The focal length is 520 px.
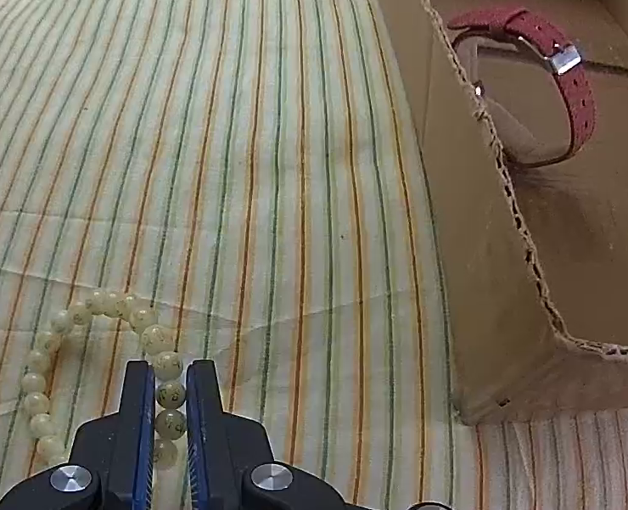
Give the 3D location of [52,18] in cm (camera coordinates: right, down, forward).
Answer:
(-13.7, -13.3, 24.0)

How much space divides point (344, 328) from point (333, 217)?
40 mm

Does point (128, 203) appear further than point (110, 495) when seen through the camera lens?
Yes

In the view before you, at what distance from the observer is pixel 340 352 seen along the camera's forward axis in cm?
15.5

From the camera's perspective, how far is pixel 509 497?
0.445 feet

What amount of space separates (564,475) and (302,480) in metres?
0.10

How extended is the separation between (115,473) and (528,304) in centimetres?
8.6

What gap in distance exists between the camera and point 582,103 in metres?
0.15

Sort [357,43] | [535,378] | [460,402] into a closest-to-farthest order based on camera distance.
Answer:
[535,378] → [460,402] → [357,43]

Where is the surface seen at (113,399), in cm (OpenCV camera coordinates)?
(-5.7, 4.3, 14.1)

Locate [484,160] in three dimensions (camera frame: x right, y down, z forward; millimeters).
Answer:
(42, -22, 122)

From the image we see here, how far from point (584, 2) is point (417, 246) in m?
0.22

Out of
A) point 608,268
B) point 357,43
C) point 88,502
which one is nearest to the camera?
point 88,502

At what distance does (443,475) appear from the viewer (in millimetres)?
139

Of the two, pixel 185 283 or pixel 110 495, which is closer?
pixel 110 495

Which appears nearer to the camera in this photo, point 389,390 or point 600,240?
point 389,390

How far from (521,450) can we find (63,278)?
0.518 feet

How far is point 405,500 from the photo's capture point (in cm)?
13.4

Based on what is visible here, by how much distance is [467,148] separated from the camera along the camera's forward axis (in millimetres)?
134

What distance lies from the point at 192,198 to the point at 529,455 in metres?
0.14

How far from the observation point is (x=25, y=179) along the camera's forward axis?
0.18 meters

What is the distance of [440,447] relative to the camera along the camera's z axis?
14.3 cm

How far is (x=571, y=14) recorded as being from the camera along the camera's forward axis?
10.12 inches
